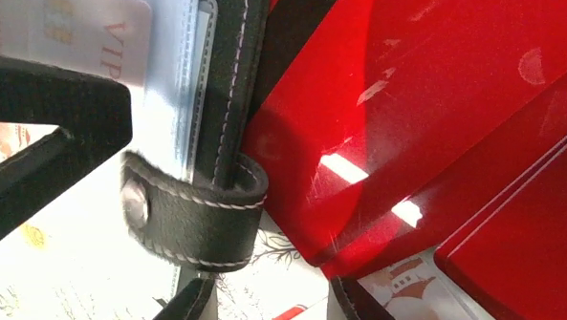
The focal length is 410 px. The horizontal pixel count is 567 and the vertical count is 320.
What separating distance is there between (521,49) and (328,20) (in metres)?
0.034

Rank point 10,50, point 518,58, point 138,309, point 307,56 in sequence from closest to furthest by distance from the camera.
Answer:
point 518,58, point 307,56, point 10,50, point 138,309

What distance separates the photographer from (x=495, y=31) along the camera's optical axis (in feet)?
0.217

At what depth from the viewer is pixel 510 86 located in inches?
2.64

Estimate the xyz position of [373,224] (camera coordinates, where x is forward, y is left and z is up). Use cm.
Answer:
(8.8, -1.9, -1.4)

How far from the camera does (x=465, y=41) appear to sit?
0.069 m

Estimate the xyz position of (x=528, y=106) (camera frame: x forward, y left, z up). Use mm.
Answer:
(67, -39, 9)

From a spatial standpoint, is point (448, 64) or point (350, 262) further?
point (350, 262)

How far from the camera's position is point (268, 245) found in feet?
0.355

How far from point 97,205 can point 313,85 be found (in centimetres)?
10.4

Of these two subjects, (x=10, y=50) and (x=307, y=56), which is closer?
(x=307, y=56)

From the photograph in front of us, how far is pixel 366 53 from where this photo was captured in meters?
0.078

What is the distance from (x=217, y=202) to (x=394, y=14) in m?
0.049

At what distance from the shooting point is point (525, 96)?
66 millimetres

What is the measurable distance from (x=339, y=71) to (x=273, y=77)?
0.016 m

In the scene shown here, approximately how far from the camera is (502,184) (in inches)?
2.83

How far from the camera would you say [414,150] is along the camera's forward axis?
0.257 feet

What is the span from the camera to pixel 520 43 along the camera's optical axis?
6.5cm

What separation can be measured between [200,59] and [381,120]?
4.2 cm

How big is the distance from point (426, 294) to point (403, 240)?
12mm

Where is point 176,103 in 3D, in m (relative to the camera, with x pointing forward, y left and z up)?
(0.096, 0.025, 0.013)

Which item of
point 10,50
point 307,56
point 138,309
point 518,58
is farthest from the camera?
point 138,309

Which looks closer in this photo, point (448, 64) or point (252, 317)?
point (448, 64)
